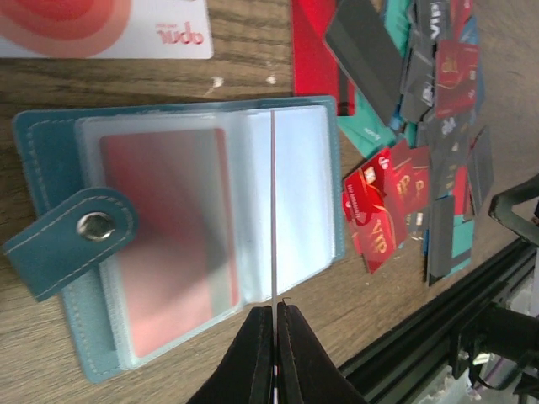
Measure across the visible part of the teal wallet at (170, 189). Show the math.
Real size ≈ 10.1 cm
Edges: (166, 105), (179, 343)
Apparent size = √((179 − 166)² + (343 − 105)²) = 238 px
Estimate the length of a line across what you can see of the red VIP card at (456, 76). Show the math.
Real size ≈ 6.2 cm
Edges: (456, 114), (457, 42)
Apparent size = √((457 − 456)² + (114 − 42)²) = 72 px
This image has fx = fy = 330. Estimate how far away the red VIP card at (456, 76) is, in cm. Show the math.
Distance = focal length × real size / apparent size = 330 × 6.2 / 72 = 28.4 cm
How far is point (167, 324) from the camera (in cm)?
13.6
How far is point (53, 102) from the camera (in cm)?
11.2
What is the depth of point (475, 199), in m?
0.391
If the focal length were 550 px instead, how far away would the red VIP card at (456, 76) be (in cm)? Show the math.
Distance = focal length × real size / apparent size = 550 × 6.2 / 72 = 47.4 cm
